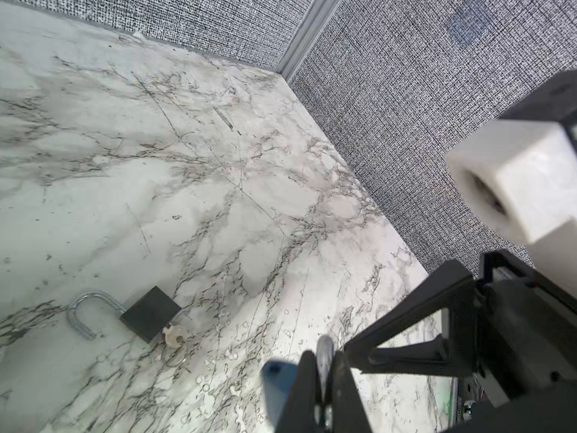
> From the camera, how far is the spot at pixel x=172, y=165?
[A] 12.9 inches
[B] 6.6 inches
A
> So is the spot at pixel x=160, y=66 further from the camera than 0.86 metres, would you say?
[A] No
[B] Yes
A
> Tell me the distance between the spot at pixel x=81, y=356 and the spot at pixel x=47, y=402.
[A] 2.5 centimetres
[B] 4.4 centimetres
A
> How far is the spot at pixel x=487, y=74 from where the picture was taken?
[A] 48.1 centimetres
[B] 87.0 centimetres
A
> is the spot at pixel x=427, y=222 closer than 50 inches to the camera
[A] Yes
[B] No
A
